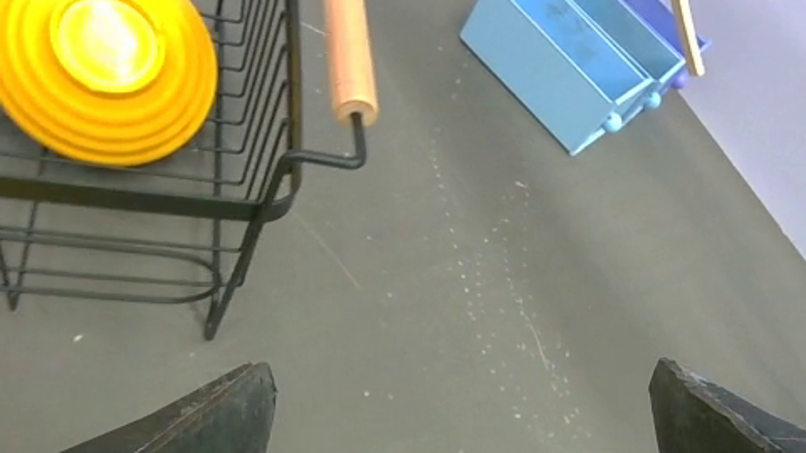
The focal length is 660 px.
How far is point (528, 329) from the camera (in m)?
0.507
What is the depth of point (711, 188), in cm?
72.1
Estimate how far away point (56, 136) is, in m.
0.371
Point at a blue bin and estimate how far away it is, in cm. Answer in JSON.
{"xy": [534, 37], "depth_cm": 59.8}
